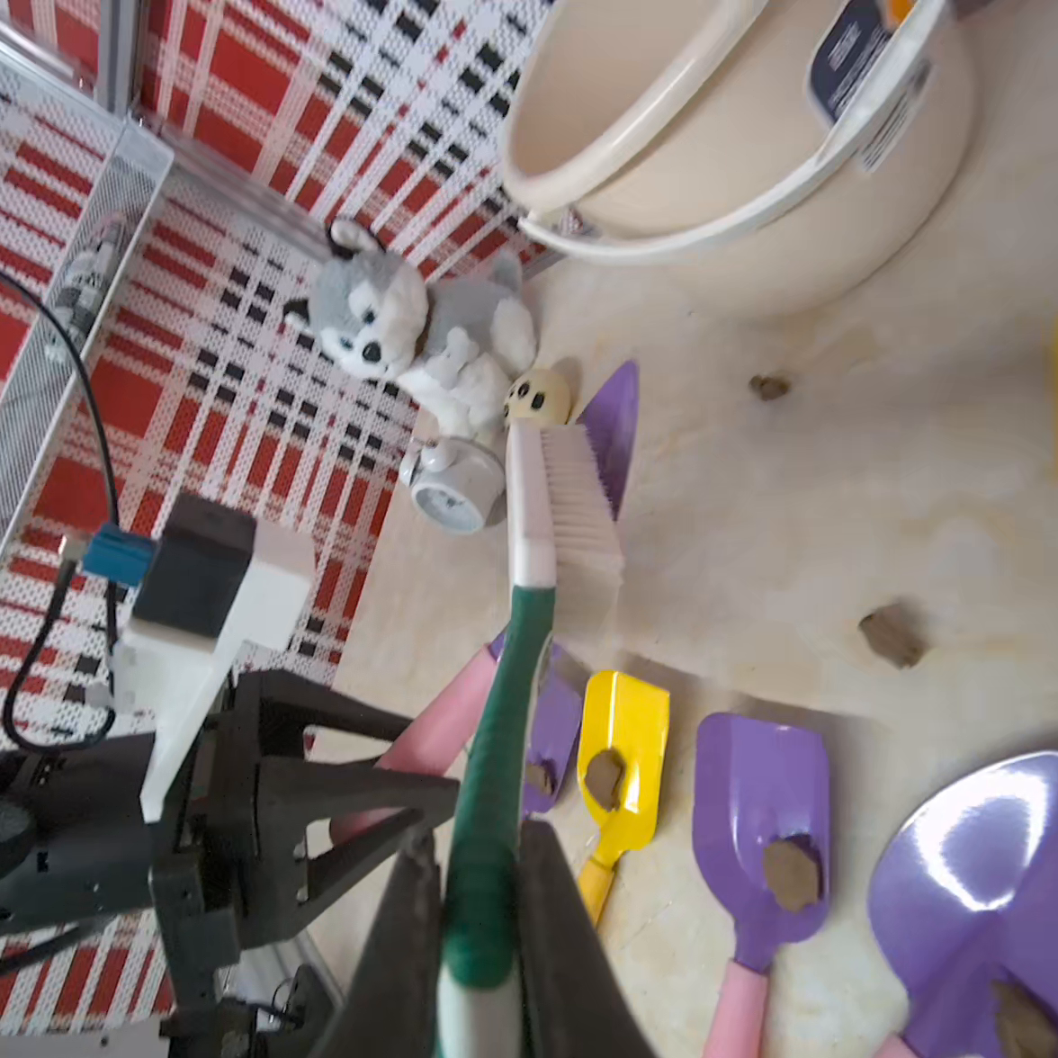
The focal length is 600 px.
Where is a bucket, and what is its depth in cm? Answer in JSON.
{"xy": [752, 137], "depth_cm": 26.8}
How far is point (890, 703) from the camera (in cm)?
26.9
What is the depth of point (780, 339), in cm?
38.7
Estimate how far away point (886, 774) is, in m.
0.261
